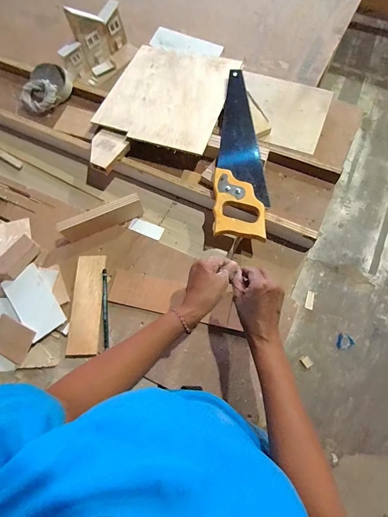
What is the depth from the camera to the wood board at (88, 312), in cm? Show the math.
Edges: (90, 255), (81, 356)
Actual size across the line of sight: about 17.7 cm
Size in pixels = sqrt((90 - 81)^2 + (356 - 255)^2) = 101 px
Focal length: about 290 px
Distance from the camera = focal length * actual size / size in pixels = 290 * 17.7 / 101 = 50.8 cm
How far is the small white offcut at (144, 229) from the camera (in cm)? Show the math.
Edges: (130, 222), (162, 235)
Actual size across the line of sight: about 6.7 cm
Size in pixels = sqrt((162 - 130)^2 + (235 - 222)^2) = 35 px
Distance from the camera = focal length * actual size / size in pixels = 290 * 6.7 / 35 = 55.5 cm
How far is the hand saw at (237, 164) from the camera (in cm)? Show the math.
Edges: (239, 69), (239, 237)
Actual size across the line of sight: about 33.1 cm
Size in pixels = 237 - 69 = 168 px
Distance from the camera = focal length * actual size / size in pixels = 290 * 33.1 / 168 = 57.1 cm
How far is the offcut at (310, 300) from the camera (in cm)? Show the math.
Edges: (311, 291), (308, 309)
Actual size across the line of sight: about 8.3 cm
Size in pixels = sqrt((311 - 308)^2 + (309 - 291)^2) = 18 px
Distance from the camera = focal length * actual size / size in pixels = 290 * 8.3 / 18 = 133.7 cm
